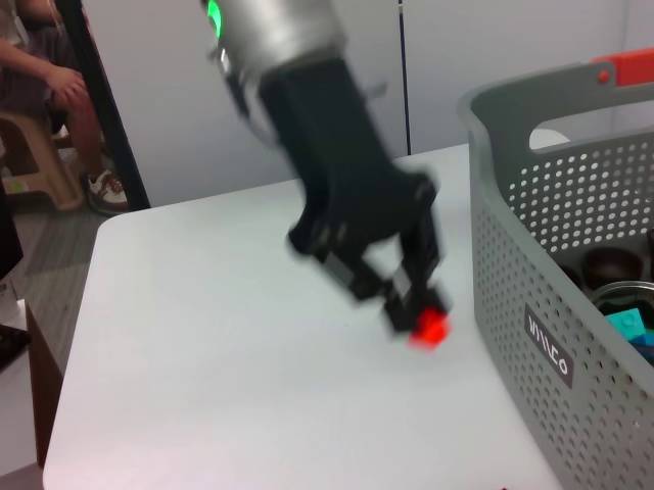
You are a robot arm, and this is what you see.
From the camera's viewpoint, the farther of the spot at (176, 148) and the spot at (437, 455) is the spot at (176, 148).
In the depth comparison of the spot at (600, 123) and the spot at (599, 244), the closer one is the spot at (599, 244).
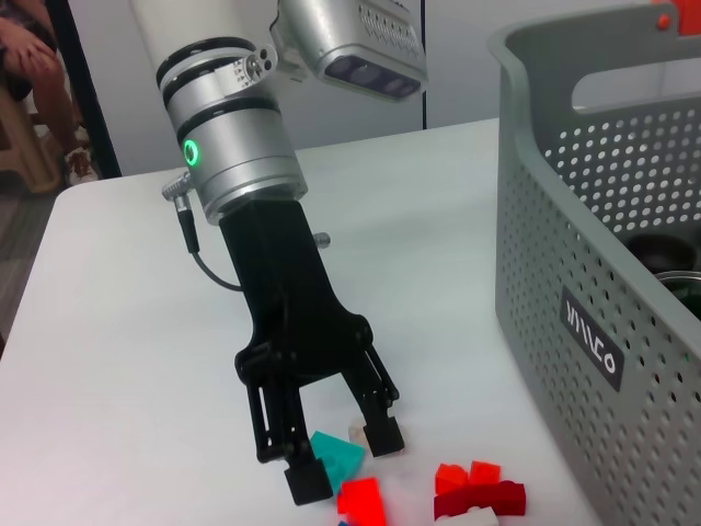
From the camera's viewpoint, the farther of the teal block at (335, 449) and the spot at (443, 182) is the spot at (443, 182).
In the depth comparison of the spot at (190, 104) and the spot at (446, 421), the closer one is the spot at (190, 104).
